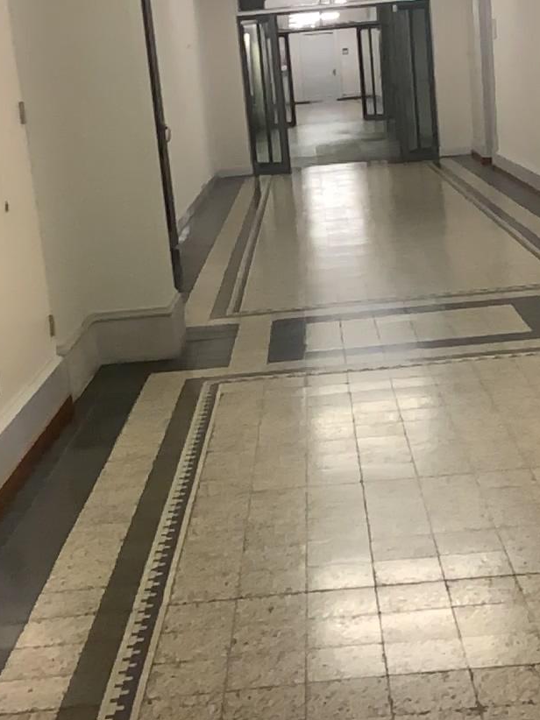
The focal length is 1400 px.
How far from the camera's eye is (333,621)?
376 cm

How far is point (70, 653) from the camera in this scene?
12.2ft

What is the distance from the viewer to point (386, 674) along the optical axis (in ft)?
11.2

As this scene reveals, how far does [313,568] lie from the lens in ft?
13.6
